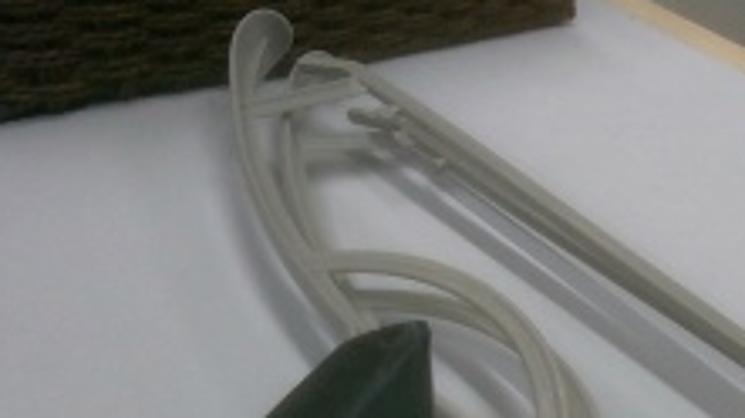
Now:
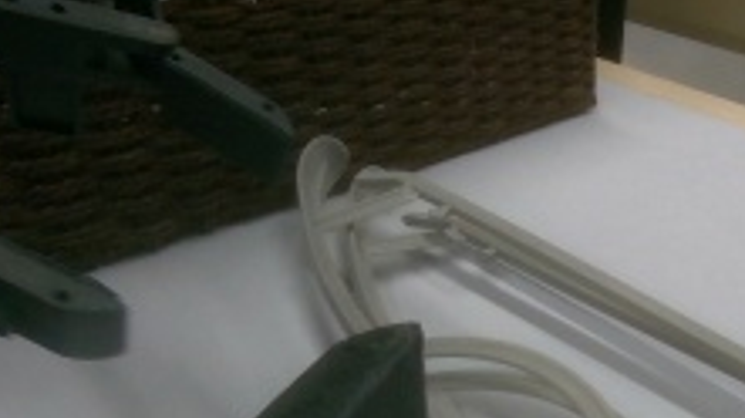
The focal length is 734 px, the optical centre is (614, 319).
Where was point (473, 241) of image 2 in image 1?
[423, 148]
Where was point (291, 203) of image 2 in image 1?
[221, 81]
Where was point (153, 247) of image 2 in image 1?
[57, 111]
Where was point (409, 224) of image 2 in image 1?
[354, 121]
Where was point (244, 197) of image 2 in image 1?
[169, 67]
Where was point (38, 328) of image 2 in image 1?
moved
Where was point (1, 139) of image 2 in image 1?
out of view
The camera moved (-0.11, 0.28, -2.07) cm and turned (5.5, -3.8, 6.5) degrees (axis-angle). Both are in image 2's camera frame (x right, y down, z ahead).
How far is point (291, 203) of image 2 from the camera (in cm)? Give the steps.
Same point in image 1: (221, 81)
Lens distortion: small
With the camera's turn undone = (221, 81) rotated by (-5.5, 3.8, -6.5) degrees = (271, 203)
Disparity in x = 271 - 291 = -20 px
Pixels from centre = 271 - 614 = -343 px
Depth = (focal length * move right - pixels from centre * move ahead) / disparity = (734 * (-0.11) - (-343) * (-2.07)) / (-20) = (-80.74 - 710.01) / (-20) = -790.75 / (-20) = 39.5 cm
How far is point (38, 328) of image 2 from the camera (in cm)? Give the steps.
Same point in image 1: it moved, so can't triangulate
Depth by eye ≈ 16.7 cm
